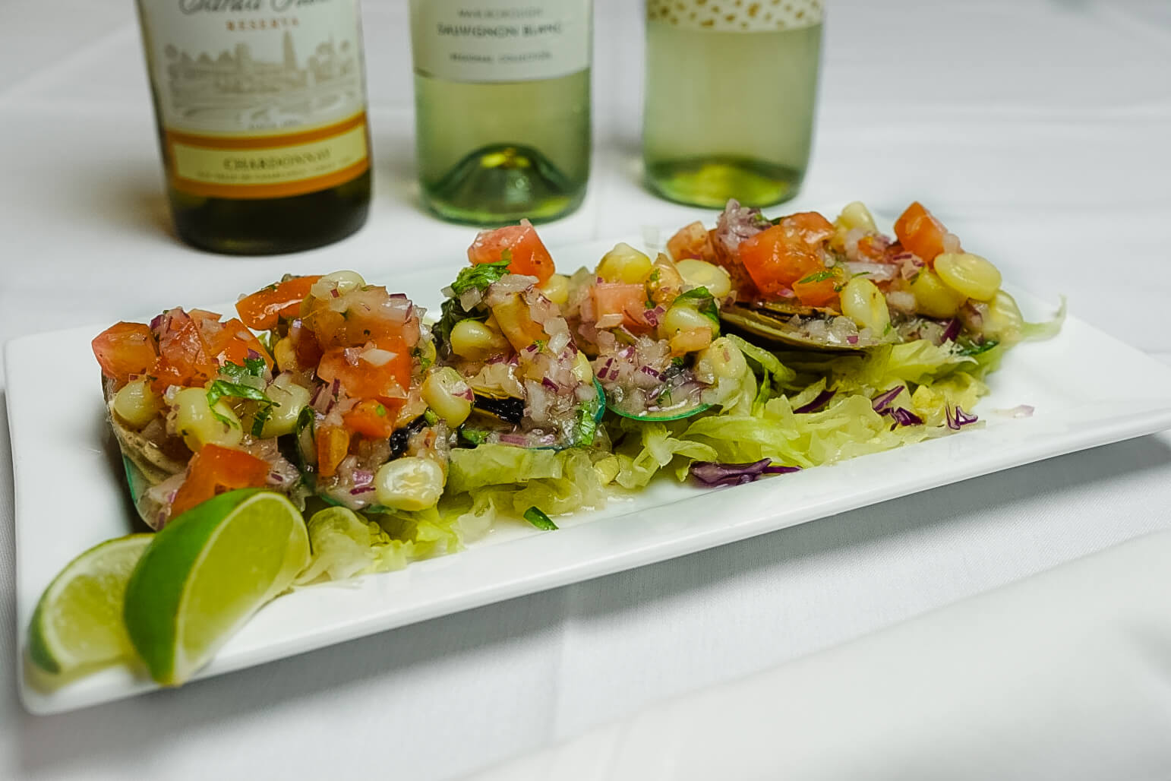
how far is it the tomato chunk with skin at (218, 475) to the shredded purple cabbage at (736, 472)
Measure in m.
Looks like 0.165 meters.
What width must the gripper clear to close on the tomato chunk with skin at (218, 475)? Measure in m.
I'd estimate 0.014 meters.
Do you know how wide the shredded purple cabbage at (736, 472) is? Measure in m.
0.007 meters
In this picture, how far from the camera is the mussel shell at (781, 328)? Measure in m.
Around 0.564 meters.
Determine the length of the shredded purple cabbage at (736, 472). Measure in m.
I'd say 0.036 meters.
